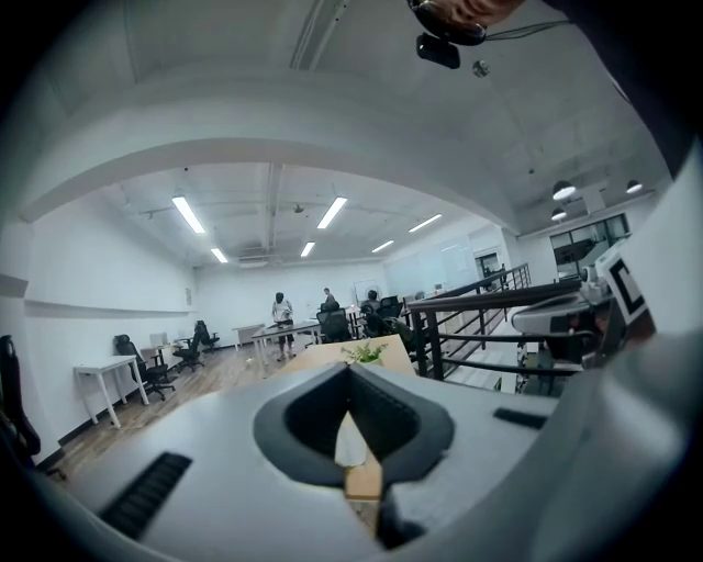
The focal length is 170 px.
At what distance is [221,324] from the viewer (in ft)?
14.88

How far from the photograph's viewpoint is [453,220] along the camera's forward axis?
5068mm

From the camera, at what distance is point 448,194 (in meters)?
1.84

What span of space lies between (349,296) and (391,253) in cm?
233.0

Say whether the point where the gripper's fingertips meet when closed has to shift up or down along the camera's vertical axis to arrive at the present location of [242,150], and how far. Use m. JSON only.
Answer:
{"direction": "up", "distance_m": 0.874}

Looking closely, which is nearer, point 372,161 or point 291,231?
point 372,161

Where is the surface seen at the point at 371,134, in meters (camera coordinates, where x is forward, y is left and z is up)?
(1.158, -0.177, 1.273)

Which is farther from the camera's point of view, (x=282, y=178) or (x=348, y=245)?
(x=348, y=245)

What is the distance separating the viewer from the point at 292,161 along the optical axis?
1.00 metres

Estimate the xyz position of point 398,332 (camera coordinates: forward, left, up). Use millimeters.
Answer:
(2002, -589, -647)

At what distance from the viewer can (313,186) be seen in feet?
10.42

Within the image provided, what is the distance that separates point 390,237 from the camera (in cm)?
597.0

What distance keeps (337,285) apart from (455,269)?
4195mm

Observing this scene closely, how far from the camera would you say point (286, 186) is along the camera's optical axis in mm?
2960

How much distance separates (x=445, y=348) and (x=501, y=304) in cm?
114.8

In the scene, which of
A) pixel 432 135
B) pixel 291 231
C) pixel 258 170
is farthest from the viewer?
pixel 291 231

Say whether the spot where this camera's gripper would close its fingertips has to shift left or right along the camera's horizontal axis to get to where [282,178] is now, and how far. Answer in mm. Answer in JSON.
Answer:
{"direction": "left", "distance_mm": 1299}

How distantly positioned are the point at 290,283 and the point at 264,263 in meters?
1.12

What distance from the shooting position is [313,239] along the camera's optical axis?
18.020 feet

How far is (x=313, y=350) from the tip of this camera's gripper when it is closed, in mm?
1316

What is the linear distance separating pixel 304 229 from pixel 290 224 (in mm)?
624

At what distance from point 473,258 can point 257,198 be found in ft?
20.21

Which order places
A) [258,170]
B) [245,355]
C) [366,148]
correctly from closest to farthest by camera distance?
[366,148] → [258,170] → [245,355]

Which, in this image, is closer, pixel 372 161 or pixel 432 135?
pixel 372 161

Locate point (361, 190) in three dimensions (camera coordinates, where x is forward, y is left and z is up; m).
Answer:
(3.662, -0.250, 2.160)

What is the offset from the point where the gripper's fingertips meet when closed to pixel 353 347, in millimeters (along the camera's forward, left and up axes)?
(1119, -5, -462)

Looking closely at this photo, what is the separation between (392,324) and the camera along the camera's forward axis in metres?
2.08
